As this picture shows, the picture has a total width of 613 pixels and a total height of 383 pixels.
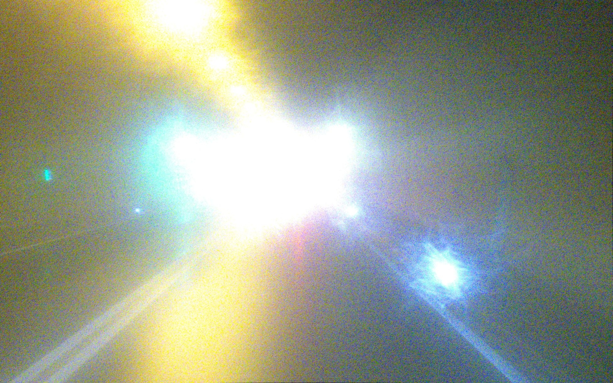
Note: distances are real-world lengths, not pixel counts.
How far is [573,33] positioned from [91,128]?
25.2m

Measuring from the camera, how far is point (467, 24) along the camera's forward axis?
1934cm

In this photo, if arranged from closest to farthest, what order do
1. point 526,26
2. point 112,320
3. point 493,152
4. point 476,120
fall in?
point 112,320
point 526,26
point 493,152
point 476,120

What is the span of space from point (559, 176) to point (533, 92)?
1799 mm

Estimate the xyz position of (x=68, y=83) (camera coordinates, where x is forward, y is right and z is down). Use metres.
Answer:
(31.04, -6.70, -2.95)

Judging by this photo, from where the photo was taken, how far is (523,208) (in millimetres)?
17858

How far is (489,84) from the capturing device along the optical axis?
18952mm

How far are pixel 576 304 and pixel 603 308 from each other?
0.70 metres

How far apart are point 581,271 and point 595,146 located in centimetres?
155

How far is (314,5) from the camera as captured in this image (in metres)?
22.2

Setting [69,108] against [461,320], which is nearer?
[461,320]

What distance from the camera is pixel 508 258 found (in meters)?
17.8

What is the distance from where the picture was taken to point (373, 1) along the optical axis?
21475 mm

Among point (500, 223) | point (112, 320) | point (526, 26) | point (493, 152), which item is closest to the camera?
point (112, 320)

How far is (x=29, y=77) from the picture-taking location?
89.2 feet

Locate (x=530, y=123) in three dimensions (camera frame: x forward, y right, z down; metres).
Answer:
(16.21, 3.35, -0.94)

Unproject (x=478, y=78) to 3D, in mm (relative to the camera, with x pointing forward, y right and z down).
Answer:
(20297, 3227, -2013)

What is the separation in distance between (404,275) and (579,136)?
5.34 meters

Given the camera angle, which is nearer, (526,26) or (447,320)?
(447,320)

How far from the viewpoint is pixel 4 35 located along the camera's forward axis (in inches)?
926

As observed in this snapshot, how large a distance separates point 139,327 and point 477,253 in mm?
10039

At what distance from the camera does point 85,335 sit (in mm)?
9997

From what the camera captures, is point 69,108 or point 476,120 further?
point 69,108
